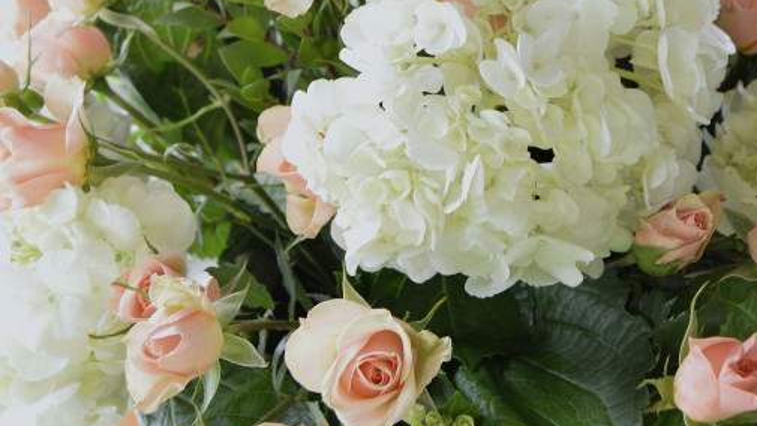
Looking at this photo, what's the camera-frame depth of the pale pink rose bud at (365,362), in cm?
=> About 48.6 cm
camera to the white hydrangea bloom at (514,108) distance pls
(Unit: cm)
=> About 50.0 cm
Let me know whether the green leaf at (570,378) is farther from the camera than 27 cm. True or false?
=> True
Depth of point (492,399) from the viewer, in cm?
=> About 55.2 cm
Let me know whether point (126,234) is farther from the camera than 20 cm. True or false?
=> True
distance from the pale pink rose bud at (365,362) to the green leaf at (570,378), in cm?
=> About 10.1 cm
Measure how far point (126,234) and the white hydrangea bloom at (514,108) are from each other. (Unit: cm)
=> About 15.5 cm
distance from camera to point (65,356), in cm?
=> About 53.5 cm
